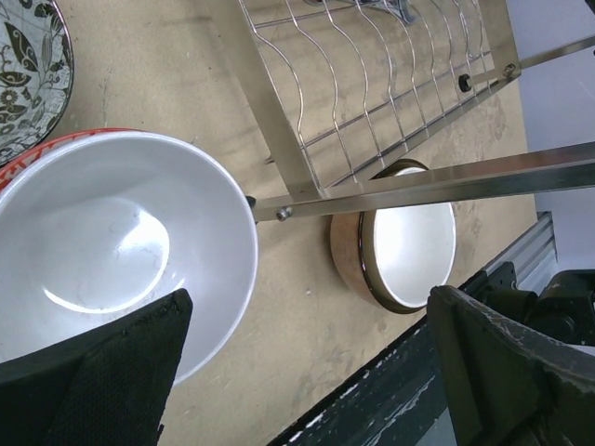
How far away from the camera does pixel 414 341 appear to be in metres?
0.431

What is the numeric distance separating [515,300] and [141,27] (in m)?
0.481

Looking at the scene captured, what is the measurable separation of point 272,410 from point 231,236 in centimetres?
18.3

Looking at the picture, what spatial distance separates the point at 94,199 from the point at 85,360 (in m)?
0.121

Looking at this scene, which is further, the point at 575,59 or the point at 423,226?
the point at 575,59

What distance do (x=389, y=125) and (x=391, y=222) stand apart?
0.115 meters

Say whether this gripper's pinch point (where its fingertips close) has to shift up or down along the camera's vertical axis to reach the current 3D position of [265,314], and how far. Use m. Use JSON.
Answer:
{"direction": "down", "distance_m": 0.046}

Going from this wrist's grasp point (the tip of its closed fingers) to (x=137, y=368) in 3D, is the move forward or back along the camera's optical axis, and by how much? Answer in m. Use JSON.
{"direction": "back", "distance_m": 0.037}

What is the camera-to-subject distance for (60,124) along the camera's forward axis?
23.7cm

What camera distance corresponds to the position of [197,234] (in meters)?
0.216

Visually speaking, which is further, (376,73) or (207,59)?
(376,73)

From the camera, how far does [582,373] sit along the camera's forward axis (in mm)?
64

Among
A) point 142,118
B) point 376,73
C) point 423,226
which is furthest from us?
point 376,73

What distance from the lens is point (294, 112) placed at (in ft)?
1.115

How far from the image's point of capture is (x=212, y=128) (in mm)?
293

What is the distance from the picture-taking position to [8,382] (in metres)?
0.071

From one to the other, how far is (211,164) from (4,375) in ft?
0.394

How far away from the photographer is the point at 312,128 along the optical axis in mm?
352

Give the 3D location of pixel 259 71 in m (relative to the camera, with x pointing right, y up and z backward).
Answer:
(-0.021, 0.085, -0.228)

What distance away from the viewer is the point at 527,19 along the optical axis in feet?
2.036

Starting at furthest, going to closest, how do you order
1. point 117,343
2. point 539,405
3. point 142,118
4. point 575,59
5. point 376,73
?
point 575,59 → point 376,73 → point 142,118 → point 117,343 → point 539,405

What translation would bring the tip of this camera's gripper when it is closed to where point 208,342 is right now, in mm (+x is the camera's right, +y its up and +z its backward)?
(-49, -31, -48)

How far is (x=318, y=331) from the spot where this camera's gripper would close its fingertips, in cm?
21.6

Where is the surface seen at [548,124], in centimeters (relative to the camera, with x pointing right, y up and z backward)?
(43.0, 16.8, -64.1)

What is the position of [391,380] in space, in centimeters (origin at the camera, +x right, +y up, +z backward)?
(9.9, -16.4, -40.6)

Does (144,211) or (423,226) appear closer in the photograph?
(144,211)

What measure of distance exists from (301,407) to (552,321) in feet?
0.962
